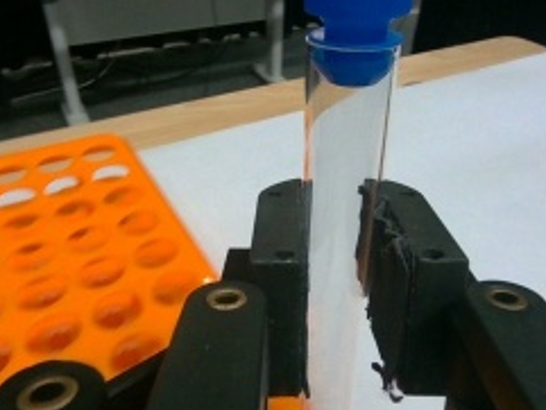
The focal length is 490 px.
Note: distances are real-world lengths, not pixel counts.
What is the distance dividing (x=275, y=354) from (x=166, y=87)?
6.295 feet

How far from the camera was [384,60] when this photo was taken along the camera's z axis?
0.062 m

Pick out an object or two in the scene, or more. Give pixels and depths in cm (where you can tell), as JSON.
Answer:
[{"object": "blue cap", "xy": [359, 3], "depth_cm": 5.9}, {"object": "orange rack", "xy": [3, 275], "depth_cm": 19.7}, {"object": "clear test tube", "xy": [350, 229]}]

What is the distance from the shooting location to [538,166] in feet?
1.182

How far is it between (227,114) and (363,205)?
1.271 ft

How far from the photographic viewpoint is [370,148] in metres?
0.069

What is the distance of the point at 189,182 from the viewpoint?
332 millimetres

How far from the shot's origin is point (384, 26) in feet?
0.198

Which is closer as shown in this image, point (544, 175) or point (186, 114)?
point (544, 175)

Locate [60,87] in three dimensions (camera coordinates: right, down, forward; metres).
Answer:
(-0.797, -0.442, 1.870)

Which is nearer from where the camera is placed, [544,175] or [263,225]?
[263,225]

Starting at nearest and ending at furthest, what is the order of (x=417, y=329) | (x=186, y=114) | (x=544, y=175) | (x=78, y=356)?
(x=417, y=329) < (x=78, y=356) < (x=544, y=175) < (x=186, y=114)

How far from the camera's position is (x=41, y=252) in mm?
207

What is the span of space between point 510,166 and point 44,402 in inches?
14.42

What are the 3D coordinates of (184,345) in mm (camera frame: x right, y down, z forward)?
(-11, 18, 62)

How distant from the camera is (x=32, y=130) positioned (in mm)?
1619

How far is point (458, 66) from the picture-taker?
1.845ft

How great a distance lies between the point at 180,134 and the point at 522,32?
1.105 m
